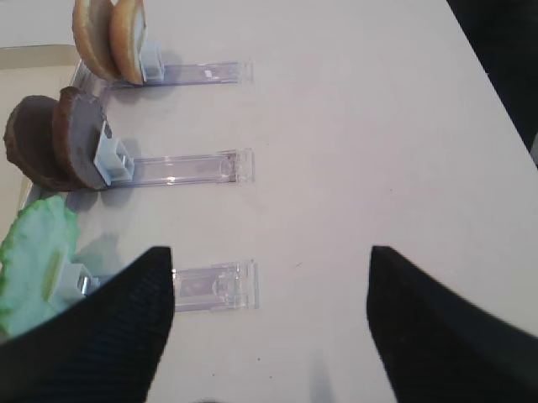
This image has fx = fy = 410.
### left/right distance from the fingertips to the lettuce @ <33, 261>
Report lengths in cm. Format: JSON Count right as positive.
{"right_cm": -15.7}

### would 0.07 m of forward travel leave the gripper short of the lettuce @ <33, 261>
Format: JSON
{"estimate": true}

